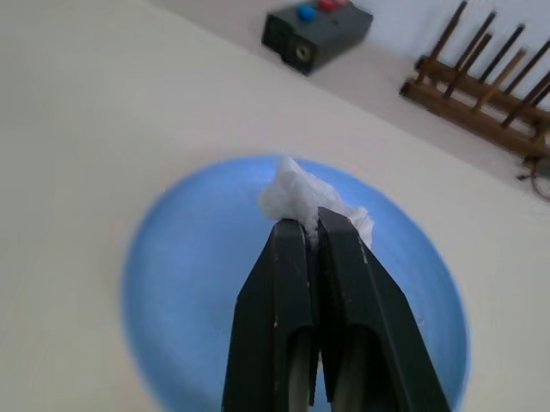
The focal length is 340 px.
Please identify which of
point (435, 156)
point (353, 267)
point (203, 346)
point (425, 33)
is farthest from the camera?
point (425, 33)

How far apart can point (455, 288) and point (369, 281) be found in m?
0.195

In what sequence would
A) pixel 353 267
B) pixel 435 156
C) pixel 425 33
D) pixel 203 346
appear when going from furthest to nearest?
pixel 425 33 > pixel 435 156 > pixel 203 346 > pixel 353 267

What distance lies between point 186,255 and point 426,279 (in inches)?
6.39

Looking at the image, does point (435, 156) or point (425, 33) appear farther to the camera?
point (425, 33)

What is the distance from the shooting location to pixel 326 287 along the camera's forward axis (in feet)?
0.227

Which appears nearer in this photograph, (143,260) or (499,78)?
(143,260)

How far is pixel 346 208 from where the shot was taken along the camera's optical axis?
0.353ft

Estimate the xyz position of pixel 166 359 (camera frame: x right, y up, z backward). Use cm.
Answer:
(-5.3, -7.8, -16.8)

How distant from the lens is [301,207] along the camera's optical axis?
9.2 centimetres

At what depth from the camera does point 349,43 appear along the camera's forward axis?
508 millimetres

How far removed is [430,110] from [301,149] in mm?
235

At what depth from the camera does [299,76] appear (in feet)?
1.387

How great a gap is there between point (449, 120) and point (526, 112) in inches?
4.88

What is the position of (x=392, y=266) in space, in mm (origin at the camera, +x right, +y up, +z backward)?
(85, -45, -243)

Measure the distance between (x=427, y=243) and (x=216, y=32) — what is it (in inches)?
14.97

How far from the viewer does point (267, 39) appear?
17.63 inches

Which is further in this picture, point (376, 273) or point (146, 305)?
point (146, 305)

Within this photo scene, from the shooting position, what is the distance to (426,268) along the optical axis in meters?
0.239

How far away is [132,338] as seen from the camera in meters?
0.167

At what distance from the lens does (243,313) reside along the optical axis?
0.064 metres

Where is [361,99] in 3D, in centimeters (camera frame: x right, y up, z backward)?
(11.1, 13.0, -42.6)

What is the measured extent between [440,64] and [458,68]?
0.026 metres
